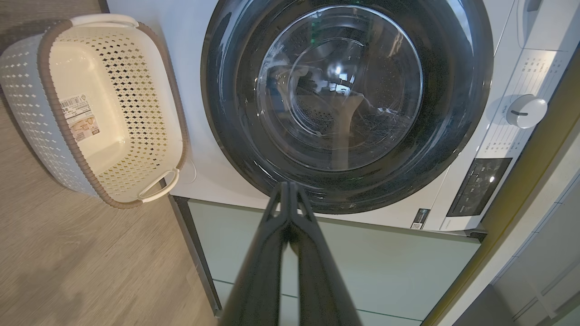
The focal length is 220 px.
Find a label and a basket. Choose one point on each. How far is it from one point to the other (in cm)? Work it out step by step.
Label: at (75, 105), depth: about 39.6 cm
Basket: at (87, 77), depth: about 41.5 cm
Difference across the image: about 6.0 cm
Depth difference = 41.5 - 39.6 = 1.9 cm
Straight-line distance = sqrt(difference across the image^2 + depth difference^2) = sqrt(6.0^2 + 1.9^2) = 6.3 cm
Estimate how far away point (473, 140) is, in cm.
38.7
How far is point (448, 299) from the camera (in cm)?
58.9
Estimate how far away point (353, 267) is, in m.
0.616
